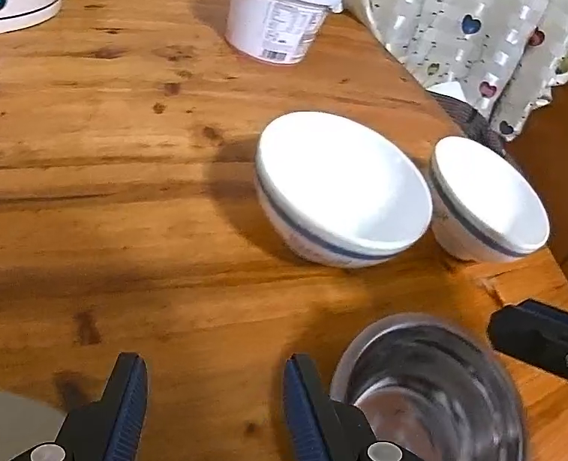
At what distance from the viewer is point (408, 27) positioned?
2.482 feet

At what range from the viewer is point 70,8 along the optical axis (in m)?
0.425

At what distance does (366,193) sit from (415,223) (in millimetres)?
49

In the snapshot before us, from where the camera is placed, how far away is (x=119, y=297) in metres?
0.233

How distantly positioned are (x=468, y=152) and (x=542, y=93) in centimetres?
72.3

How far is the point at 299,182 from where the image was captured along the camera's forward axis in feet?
0.917

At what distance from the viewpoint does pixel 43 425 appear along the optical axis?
14.7cm

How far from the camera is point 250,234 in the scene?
295 millimetres

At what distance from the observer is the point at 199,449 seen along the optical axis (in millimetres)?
196

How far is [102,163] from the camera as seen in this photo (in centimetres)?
29.0

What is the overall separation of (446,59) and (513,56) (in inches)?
6.29

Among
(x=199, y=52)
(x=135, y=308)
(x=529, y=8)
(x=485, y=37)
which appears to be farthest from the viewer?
(x=485, y=37)

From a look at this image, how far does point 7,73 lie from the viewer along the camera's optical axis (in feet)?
1.053

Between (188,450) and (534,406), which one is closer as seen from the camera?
(188,450)

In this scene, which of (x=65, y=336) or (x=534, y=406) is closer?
(x=65, y=336)

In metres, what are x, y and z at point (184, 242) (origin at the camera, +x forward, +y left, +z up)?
(0.272, 0.060, -0.007)

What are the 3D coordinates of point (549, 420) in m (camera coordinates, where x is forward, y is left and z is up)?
(0.280, -0.203, -0.135)

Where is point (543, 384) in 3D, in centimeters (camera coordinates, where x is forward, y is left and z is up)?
(30.2, -20.5, -11.3)

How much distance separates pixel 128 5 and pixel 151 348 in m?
0.419

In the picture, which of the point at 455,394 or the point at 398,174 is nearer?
the point at 455,394

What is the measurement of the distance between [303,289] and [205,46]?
0.293 meters

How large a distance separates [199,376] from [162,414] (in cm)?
2.8

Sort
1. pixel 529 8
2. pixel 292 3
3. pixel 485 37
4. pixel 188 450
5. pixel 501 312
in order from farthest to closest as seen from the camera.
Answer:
pixel 485 37 > pixel 529 8 > pixel 292 3 > pixel 188 450 > pixel 501 312
